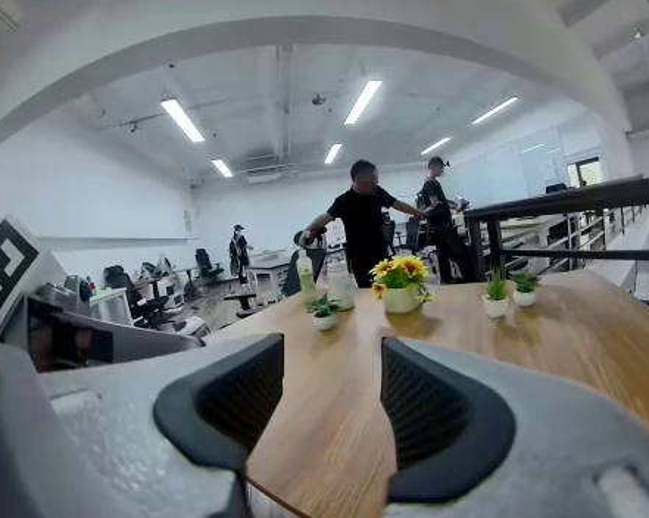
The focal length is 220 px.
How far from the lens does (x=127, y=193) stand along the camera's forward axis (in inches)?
121.37

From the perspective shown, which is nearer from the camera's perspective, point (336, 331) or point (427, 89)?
point (336, 331)

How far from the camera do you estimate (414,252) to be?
13.900 feet

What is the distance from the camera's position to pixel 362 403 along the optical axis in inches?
13.13

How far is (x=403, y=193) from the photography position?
5445 mm

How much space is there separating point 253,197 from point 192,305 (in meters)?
3.025

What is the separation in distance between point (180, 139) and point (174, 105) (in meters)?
1.874

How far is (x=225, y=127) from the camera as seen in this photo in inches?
140.05

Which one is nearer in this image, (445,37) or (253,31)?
(253,31)

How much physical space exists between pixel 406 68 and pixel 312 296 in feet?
12.350

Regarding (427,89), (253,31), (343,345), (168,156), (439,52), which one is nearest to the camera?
(343,345)

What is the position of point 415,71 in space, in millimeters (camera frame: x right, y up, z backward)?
(1460, 2953, -2658)

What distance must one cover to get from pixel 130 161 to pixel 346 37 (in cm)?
431.3

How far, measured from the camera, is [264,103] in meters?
3.127

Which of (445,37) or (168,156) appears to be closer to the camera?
(445,37)

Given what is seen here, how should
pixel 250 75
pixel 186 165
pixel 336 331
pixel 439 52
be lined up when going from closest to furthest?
pixel 336 331 < pixel 439 52 < pixel 250 75 < pixel 186 165

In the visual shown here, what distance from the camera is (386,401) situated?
93 millimetres

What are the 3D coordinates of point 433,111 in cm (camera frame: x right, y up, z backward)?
(233.7, 311.0, -383.1)

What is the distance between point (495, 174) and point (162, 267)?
706.4 centimetres

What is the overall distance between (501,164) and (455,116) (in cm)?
150.7

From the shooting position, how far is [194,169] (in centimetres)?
488.7

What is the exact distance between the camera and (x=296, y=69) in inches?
98.88

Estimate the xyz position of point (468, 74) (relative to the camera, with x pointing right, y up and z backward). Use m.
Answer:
(2.465, 3.067, -2.600)
